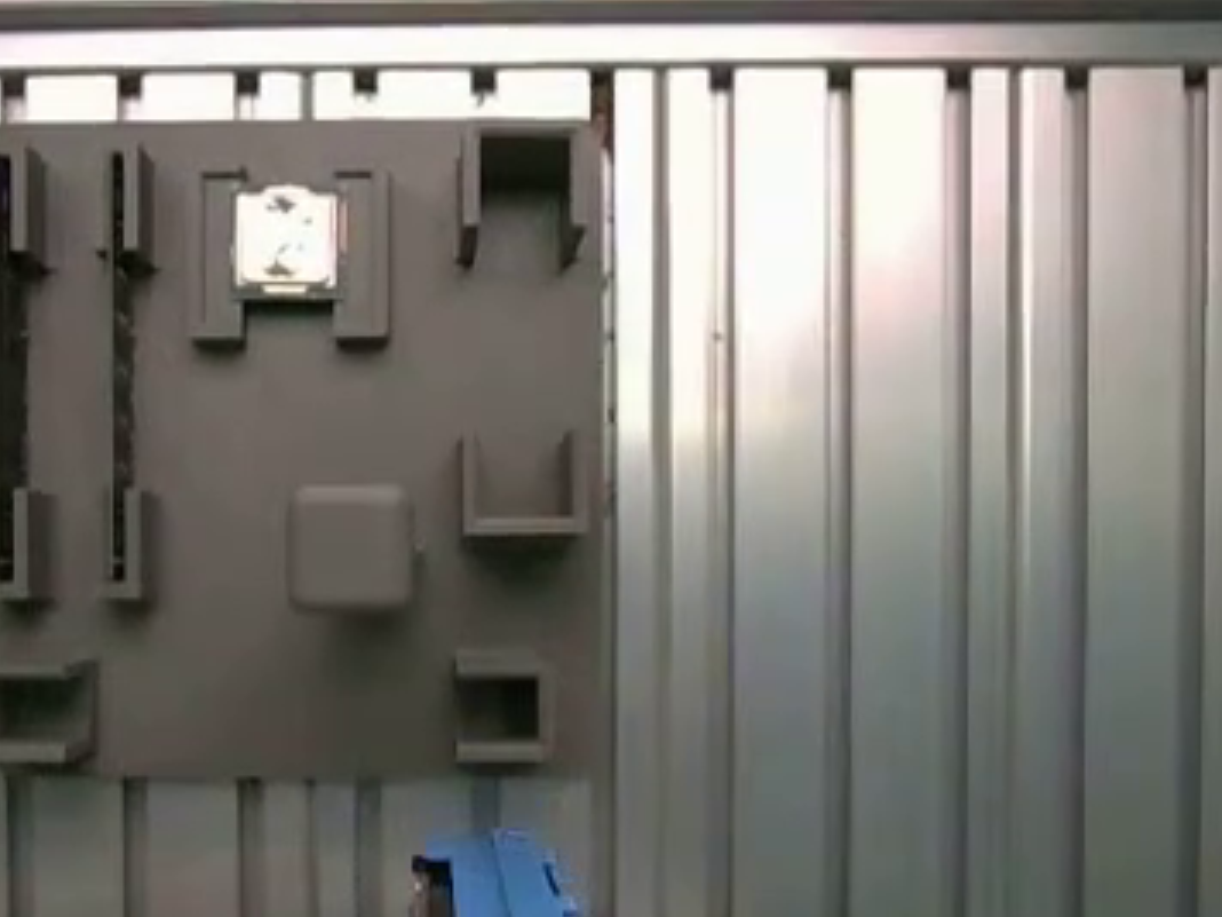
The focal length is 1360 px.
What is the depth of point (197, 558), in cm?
45.1
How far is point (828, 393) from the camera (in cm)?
45.8
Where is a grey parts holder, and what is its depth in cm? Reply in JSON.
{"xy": [300, 496], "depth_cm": 31.4}
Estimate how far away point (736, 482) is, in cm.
45.8
